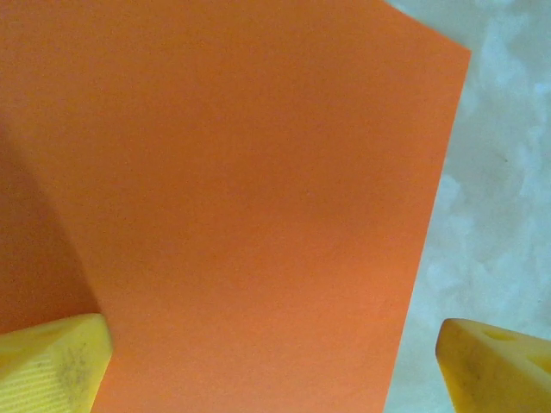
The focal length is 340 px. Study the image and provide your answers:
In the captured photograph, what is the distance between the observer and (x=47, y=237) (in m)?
0.085

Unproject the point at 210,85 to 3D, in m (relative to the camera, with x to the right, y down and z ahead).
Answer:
(-0.019, -0.035, 0.097)

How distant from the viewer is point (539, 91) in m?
0.157

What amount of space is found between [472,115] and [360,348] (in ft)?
0.347

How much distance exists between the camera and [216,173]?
0.100 m

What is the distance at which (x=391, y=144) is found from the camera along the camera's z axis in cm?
12.6

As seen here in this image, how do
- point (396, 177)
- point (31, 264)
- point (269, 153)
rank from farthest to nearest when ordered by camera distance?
point (396, 177), point (269, 153), point (31, 264)

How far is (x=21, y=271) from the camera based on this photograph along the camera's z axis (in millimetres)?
83

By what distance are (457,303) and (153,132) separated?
0.142m

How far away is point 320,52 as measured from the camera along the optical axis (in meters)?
0.111

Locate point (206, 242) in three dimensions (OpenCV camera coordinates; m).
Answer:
(-0.021, 0.011, 0.101)

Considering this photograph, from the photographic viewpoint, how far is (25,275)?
3.29 inches

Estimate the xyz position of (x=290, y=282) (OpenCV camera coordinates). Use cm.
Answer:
(0.5, 2.6, 11.4)

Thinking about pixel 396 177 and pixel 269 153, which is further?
pixel 396 177

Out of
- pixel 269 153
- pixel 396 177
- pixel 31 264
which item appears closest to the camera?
pixel 31 264

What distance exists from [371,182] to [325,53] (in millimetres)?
47

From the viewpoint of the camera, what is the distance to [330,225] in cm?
11.9

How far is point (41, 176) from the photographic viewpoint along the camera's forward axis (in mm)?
83

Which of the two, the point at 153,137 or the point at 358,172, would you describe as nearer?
the point at 153,137

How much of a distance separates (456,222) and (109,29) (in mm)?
142

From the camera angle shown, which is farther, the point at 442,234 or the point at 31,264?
the point at 442,234

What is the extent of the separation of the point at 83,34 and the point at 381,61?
0.094 m

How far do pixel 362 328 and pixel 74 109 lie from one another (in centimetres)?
11.9
